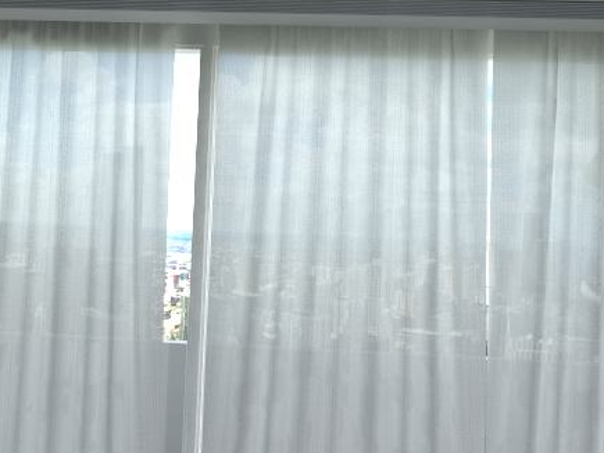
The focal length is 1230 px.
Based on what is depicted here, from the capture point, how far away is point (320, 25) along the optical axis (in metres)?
5.00

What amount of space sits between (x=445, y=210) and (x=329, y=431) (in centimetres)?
100

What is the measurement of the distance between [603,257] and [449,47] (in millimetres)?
1024

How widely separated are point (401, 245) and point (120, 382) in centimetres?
128

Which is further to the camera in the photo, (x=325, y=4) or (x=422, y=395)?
(x=422, y=395)

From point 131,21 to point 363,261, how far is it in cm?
137

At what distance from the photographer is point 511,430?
197 inches

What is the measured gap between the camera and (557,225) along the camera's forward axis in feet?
16.5

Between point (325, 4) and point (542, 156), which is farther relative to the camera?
point (542, 156)

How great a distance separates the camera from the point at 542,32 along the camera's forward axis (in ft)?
16.6

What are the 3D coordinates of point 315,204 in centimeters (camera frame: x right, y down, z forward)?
(5, -9, 498)

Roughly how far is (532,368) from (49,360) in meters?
1.93

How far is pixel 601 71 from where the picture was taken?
5009 mm

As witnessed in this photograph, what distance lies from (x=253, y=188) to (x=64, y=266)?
85 cm

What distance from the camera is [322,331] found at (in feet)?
16.5

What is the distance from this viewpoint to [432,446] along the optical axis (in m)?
4.92

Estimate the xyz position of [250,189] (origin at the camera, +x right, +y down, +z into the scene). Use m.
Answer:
(-0.21, -0.15, 5.07)

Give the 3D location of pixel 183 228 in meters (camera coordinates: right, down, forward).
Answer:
(-0.50, 0.01, 5.19)

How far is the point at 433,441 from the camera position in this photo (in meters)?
4.93

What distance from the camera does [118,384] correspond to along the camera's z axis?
5.04 metres
